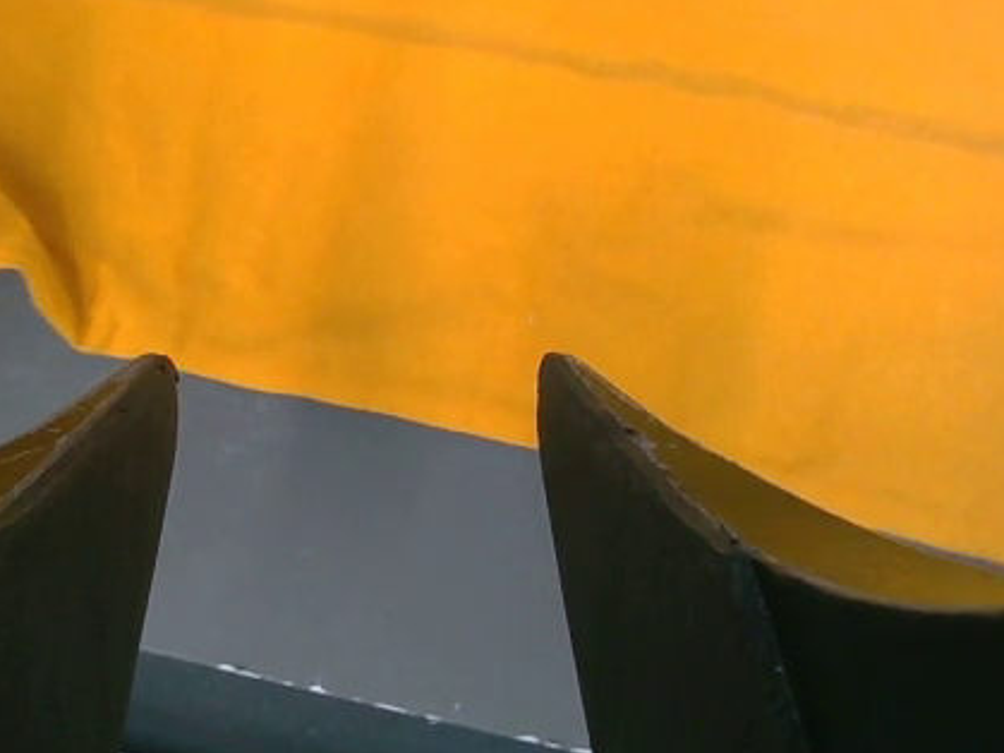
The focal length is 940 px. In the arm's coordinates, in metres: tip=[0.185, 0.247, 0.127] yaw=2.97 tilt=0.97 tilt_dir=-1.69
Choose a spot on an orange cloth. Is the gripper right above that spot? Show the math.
Orange cloth: at (382, 34)
Going straight down, the gripper lands at: (390, 357)
Gap right in the picture ~ -0.001 m
Gap up in the picture ~ 0.090 m
Picture right, in the arm's axes = (cos(yaw), sin(yaw)) = (cos(2.97), sin(2.97)) = (-0.985, 0.171)
Picture up, in the arm's axes = (-sin(yaw), cos(yaw)) = (-0.171, -0.985)
Move = gap right * picture right + gap up * picture up = -0.001 * (-0.985, 0.171) + 0.090 * (-0.171, -0.985) = (-0.014, -0.089) m
New position = tip + move = (0.185, 0.247) + (-0.014, -0.089) = (0.171, 0.158) m
Distance to move = sqrt((-0.014)**2 + (-0.089)**2) = 0.090 m
Lined up (within 0.02 m)? 0.090 >= 0.02, so no
